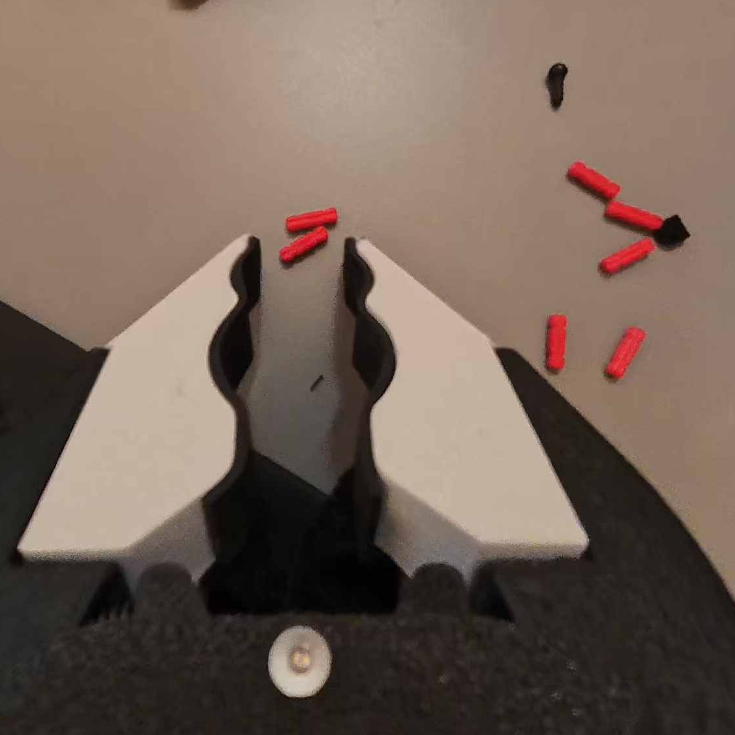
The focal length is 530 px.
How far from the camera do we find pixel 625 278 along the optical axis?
0.541 feet

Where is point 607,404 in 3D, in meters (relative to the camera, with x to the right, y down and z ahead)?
(0.068, 0.009, 0.165)

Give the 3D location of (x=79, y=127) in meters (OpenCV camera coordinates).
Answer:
(-0.091, -0.076, 0.146)

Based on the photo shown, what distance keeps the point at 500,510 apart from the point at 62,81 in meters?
0.172

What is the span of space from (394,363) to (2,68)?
0.160 m

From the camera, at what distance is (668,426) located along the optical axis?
167mm

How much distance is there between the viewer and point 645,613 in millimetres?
65

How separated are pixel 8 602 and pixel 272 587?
0.283 ft

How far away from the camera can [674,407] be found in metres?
0.167

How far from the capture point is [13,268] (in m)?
0.146

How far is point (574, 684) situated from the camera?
55 mm

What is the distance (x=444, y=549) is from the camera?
0.070 meters

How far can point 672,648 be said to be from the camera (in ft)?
0.205

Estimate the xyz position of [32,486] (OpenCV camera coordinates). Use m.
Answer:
(-0.045, 0.015, 0.068)

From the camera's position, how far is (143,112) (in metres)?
0.149

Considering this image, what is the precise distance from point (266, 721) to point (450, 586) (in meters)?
0.024
